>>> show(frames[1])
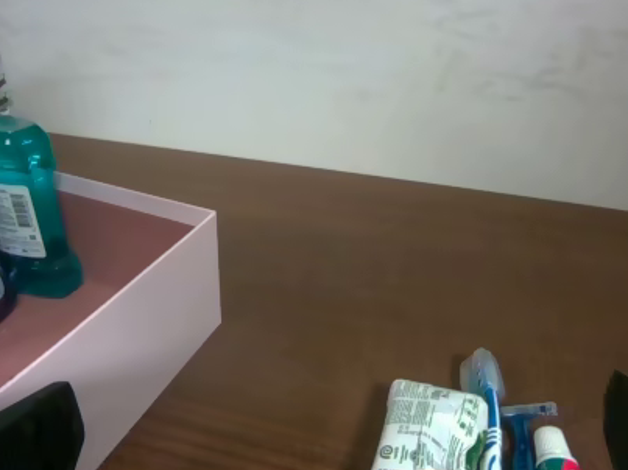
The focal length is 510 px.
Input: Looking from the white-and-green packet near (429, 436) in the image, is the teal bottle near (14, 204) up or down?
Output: up
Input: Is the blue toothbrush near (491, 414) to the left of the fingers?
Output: no
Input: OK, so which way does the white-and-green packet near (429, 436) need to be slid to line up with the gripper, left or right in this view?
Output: left
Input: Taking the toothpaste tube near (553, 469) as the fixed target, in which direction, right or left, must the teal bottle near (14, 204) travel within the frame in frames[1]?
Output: right
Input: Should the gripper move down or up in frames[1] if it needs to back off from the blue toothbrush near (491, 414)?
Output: up
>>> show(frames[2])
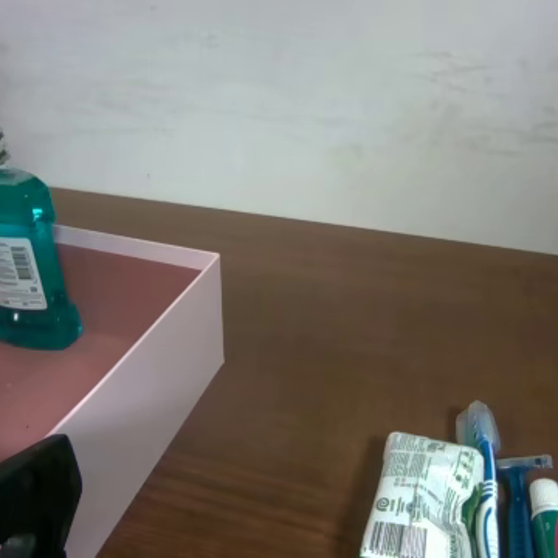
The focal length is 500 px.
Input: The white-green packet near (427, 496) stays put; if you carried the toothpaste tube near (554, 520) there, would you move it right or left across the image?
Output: left
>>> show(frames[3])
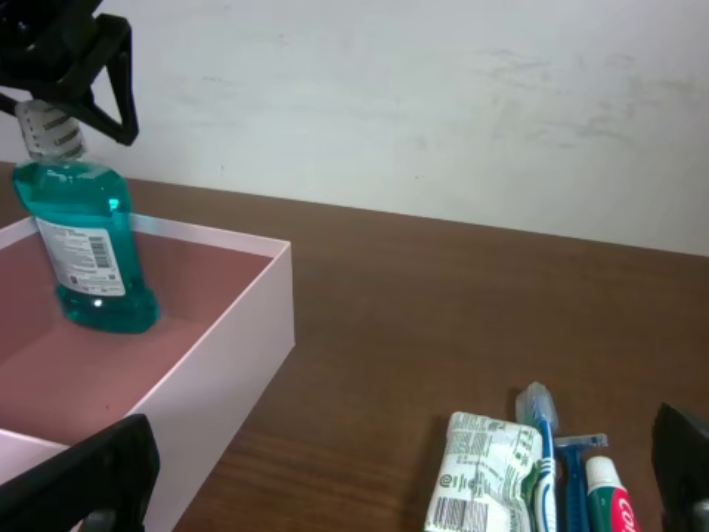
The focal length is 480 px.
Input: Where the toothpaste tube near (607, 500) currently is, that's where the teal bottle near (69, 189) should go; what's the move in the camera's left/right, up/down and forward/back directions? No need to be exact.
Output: right by 33 centimeters; down by 18 centimeters; back by 6 centimeters
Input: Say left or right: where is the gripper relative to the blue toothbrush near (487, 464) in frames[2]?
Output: left
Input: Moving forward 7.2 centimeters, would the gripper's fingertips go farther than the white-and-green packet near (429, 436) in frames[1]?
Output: no
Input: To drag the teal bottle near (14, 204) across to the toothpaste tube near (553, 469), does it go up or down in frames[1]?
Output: down
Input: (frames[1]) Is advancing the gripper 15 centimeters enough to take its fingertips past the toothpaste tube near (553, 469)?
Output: yes
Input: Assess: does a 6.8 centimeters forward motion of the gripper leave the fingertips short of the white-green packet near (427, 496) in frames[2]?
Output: yes
